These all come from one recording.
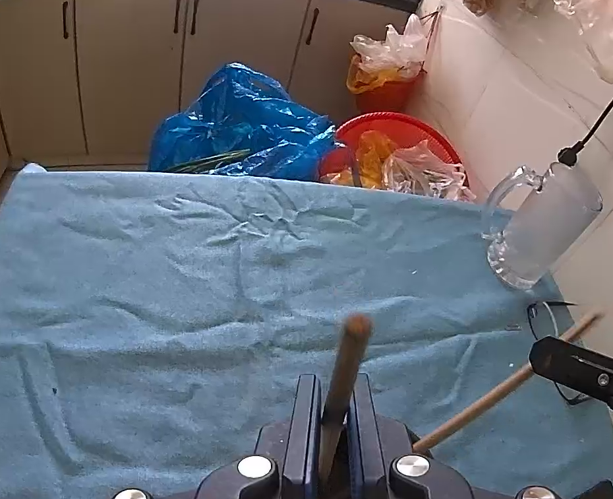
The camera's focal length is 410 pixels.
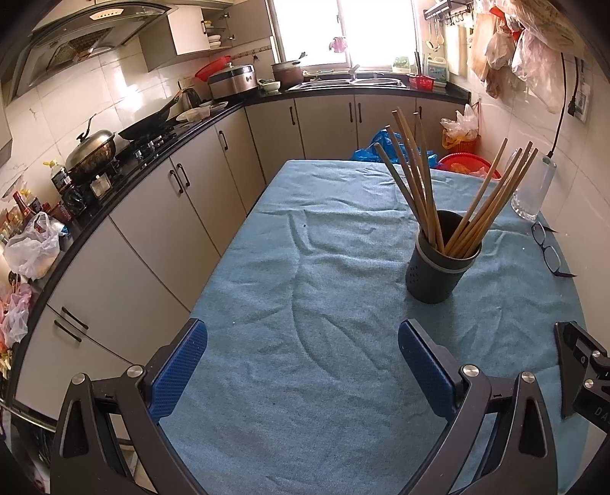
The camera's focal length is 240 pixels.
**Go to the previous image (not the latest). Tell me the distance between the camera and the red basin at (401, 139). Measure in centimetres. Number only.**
87.4

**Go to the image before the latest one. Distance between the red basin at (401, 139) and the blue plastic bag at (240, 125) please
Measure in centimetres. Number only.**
36.4

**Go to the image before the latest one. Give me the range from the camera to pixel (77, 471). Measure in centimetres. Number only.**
23.0

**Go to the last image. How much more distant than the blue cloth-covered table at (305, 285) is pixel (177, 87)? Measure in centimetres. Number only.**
90.5

